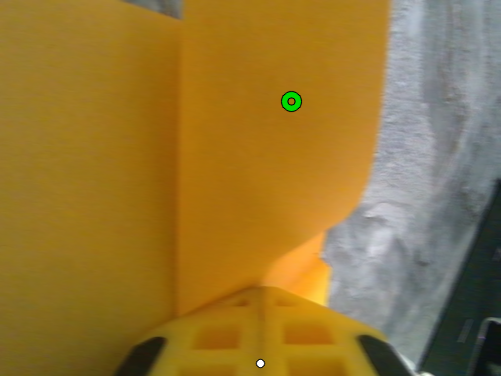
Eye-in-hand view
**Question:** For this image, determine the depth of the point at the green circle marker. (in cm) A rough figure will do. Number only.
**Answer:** 6

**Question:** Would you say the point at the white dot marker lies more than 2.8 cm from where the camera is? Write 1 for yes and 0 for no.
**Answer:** 1

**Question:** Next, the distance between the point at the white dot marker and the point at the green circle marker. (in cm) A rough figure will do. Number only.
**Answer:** 5

